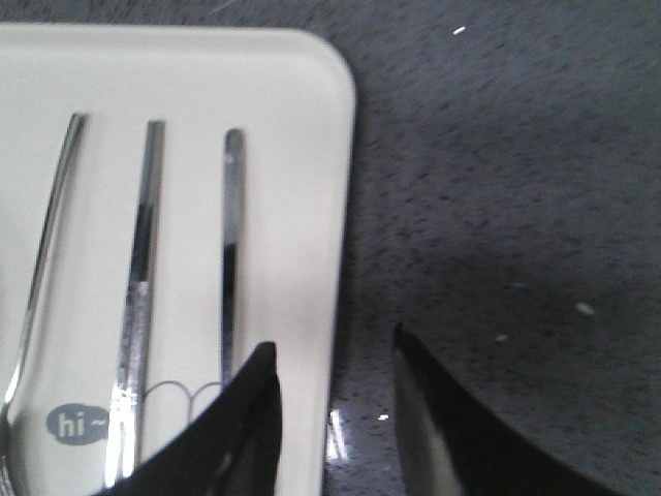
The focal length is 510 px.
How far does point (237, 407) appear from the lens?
3.32 inches

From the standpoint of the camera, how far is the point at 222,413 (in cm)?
8.3

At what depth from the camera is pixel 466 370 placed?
0.22 meters

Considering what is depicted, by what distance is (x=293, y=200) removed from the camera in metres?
0.24

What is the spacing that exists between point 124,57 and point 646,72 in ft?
0.80

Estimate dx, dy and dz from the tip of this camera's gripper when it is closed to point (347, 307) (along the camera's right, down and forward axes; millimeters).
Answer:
(6, 1, 115)

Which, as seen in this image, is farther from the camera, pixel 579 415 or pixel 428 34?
pixel 428 34

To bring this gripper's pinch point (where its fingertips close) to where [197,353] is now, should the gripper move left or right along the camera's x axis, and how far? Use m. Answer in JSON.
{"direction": "left", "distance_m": 0.062}

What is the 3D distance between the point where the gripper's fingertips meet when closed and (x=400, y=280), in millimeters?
119

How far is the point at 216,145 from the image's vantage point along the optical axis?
0.792ft

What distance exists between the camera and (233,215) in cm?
23.7

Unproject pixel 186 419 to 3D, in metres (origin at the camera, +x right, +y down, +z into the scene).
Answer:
(-0.063, 0.082, 0.229)

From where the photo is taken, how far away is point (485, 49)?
0.788ft

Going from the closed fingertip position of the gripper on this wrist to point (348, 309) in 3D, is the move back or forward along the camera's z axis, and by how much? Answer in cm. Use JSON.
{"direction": "forward", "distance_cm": 11.5}

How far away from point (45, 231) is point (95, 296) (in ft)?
0.13

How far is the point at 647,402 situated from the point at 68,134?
11.31 inches

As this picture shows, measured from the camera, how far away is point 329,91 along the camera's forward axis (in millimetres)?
235

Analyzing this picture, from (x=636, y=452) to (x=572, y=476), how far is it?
192mm

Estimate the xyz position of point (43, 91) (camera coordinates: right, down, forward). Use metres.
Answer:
(-0.138, -0.070, 0.250)

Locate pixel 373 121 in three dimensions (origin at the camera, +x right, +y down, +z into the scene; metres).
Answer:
(0.022, -0.054, 0.240)

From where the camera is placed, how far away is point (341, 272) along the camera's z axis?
23.3cm

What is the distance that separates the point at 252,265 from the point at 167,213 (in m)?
0.05

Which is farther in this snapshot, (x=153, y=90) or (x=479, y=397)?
(x=153, y=90)

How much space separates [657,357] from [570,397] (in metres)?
0.04
